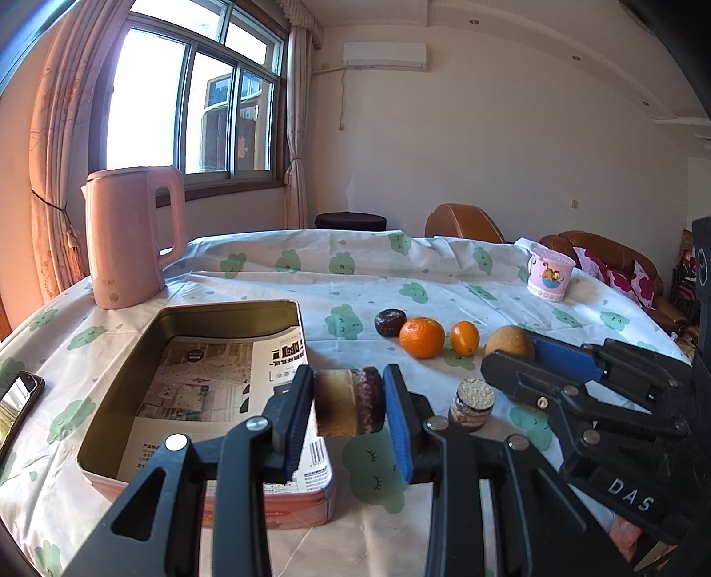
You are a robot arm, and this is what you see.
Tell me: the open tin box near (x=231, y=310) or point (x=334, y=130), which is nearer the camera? The open tin box near (x=231, y=310).
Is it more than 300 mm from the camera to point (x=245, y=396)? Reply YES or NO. NO.
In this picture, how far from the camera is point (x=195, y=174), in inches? Roughly 49.9 in.
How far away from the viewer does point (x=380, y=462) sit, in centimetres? Roughly 15.7 cm.
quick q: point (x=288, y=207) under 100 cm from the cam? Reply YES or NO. NO.
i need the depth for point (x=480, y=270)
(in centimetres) Roughly 48.9 cm.
